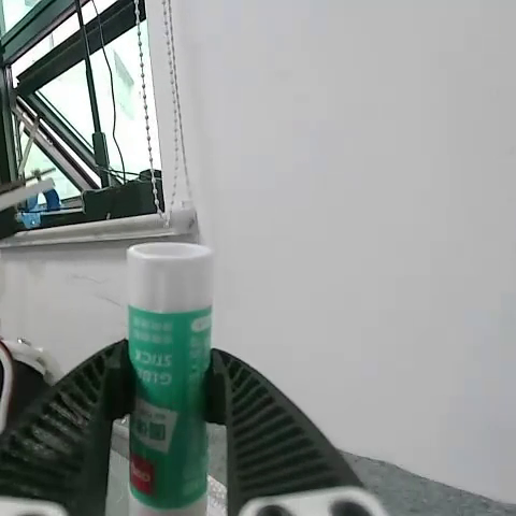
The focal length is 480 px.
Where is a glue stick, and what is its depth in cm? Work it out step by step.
Pixel: (168, 366)
Opposite edges: (134, 378), (206, 379)
Apparent span = sqrt((206 - 134)^2 + (379 - 378)^2) = 72 px
True span: about 1.8 cm
Distance from the camera = focal length * true span / apparent span = 480 * 1.8 / 72 = 12.0 cm
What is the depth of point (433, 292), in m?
0.427
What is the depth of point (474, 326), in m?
0.401
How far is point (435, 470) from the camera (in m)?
0.443
